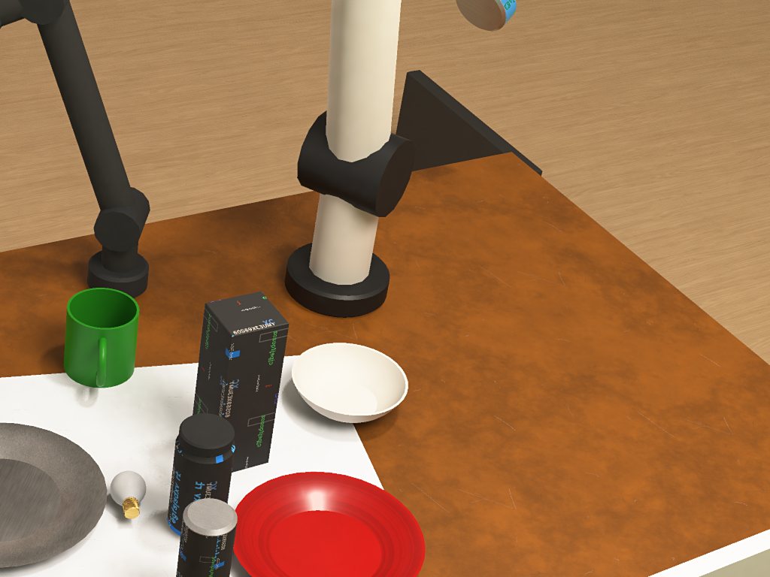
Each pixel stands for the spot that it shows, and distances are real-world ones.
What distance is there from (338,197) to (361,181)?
51mm

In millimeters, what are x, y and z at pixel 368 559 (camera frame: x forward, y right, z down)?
(1751, -18, 292)

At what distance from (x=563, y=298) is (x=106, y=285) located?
0.627 meters

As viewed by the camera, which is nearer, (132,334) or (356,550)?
(356,550)

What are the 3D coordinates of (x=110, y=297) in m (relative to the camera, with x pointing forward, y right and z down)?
(1.951, -0.330, 0.011)

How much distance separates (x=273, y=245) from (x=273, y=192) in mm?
1388

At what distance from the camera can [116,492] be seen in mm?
1745

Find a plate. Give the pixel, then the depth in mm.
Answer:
[326, 529], 1780 mm

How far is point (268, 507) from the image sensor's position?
1783mm

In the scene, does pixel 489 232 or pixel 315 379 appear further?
pixel 489 232

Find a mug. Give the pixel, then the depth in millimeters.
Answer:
(101,346), 1870 millimeters

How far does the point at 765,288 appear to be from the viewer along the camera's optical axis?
11.824ft

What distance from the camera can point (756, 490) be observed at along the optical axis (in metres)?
1.959

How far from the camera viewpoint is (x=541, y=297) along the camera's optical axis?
2235 mm

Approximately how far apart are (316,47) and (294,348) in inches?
90.97

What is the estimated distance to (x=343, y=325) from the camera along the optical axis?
2109mm

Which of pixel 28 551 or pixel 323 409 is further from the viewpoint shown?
pixel 323 409

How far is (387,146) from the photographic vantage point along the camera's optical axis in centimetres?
201.3

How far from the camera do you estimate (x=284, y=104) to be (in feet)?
13.004
